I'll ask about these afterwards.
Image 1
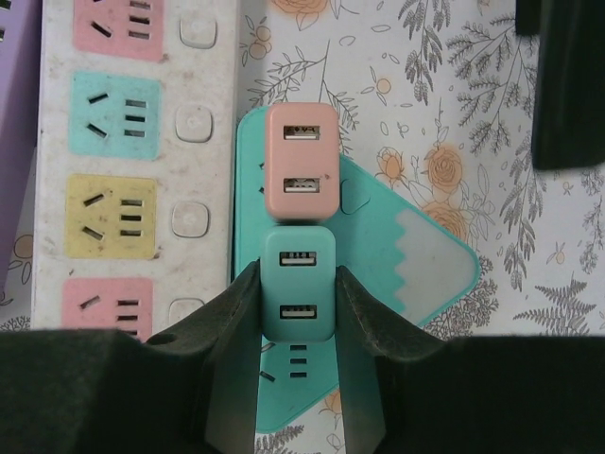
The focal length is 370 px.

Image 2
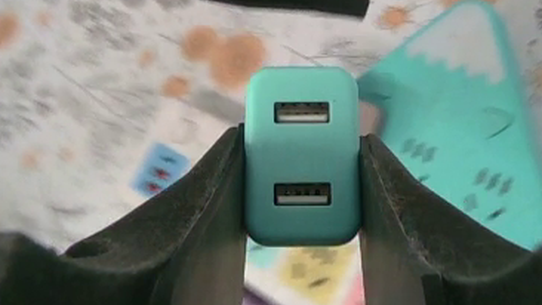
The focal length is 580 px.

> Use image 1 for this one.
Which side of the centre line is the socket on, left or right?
left
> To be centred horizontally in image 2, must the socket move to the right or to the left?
left
